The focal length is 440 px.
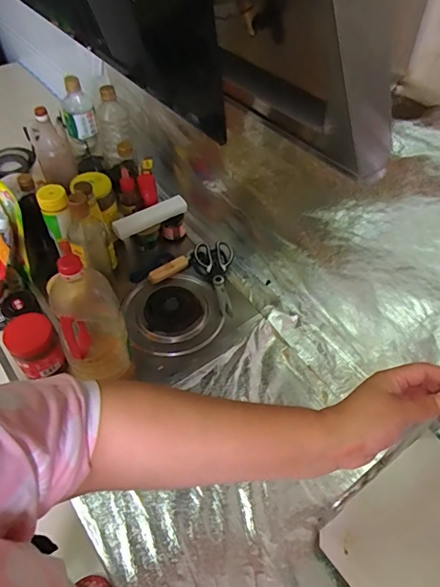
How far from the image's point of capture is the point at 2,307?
83.8cm

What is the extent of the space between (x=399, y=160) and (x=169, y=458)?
1.449 ft

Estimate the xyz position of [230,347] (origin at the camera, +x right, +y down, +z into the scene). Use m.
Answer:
(0.021, 0.105, 0.853)

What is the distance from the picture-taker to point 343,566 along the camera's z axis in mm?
602

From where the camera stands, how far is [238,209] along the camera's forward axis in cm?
93.0

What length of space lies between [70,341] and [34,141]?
0.816m

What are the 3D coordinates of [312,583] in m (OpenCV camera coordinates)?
(0.130, 0.408, 0.614)

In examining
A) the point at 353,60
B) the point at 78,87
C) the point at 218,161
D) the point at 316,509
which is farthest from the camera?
the point at 78,87

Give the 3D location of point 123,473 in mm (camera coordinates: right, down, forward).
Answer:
(-83, 155, 377)

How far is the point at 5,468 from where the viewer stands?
0.290m

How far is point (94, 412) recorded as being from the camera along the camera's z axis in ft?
1.216

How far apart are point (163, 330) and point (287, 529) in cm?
41.4

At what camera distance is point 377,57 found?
36.2 cm

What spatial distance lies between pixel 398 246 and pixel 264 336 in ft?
1.095

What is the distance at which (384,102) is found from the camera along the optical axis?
1.336 ft

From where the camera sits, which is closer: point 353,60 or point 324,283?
point 353,60

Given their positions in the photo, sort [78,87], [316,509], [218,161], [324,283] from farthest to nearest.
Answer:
1. [78,87]
2. [218,161]
3. [324,283]
4. [316,509]

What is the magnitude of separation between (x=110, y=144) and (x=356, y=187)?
69.5cm

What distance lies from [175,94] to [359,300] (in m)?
0.803

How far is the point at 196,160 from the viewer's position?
3.133ft

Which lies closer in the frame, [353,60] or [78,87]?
[353,60]

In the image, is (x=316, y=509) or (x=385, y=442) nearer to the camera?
(x=385, y=442)

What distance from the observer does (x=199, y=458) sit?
37.0cm
